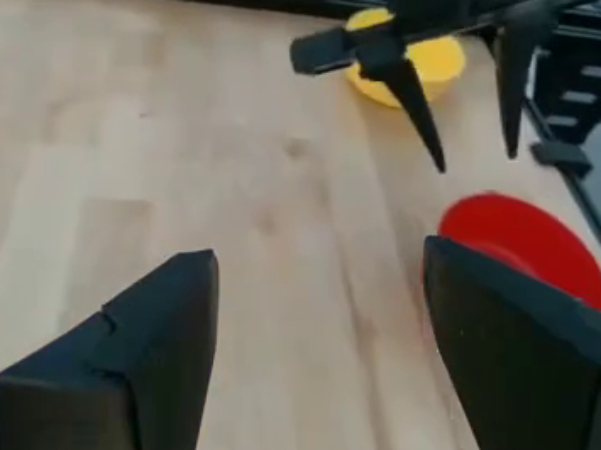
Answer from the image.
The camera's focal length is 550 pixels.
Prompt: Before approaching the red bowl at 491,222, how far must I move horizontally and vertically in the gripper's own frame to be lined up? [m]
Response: right 0.162, down 0.132

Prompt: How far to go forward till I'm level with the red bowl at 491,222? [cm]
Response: 28.2

